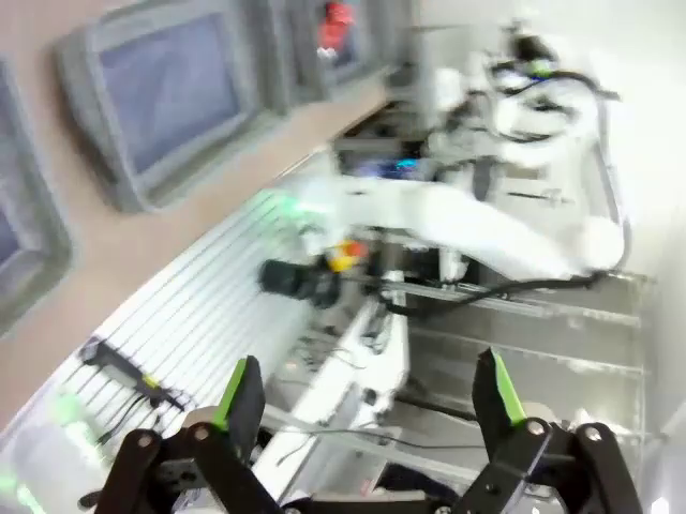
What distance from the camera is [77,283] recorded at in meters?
0.365

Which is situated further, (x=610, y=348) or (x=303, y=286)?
(x=610, y=348)

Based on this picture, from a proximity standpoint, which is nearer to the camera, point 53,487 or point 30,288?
point 30,288

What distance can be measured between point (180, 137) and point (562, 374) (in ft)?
11.498

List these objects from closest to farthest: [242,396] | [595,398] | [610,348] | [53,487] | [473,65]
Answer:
[242,396], [53,487], [473,65], [595,398], [610,348]

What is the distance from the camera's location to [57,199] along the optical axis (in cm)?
26.6

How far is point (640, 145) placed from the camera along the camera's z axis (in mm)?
2607

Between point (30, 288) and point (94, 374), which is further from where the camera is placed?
point (94, 374)

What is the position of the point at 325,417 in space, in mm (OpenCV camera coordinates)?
(-58, 428, 1033)

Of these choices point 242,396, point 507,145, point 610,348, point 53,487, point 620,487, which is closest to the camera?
point 620,487

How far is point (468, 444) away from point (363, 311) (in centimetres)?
214.2

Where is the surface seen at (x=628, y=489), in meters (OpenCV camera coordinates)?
(0.068, 0.055, 0.064)

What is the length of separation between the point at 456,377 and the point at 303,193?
9.380 feet

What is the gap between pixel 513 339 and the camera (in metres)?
3.368

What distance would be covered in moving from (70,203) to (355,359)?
0.934 meters

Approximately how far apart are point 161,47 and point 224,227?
0.416 m

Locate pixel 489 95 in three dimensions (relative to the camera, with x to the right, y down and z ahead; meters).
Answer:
(0.682, -0.803, 1.652)

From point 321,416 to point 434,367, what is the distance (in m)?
2.595

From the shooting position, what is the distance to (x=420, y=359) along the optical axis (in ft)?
11.487

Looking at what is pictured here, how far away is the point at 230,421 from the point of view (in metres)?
0.105

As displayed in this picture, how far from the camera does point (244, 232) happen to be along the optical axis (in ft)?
2.646

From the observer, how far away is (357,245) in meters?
1.059

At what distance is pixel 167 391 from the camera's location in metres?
0.648
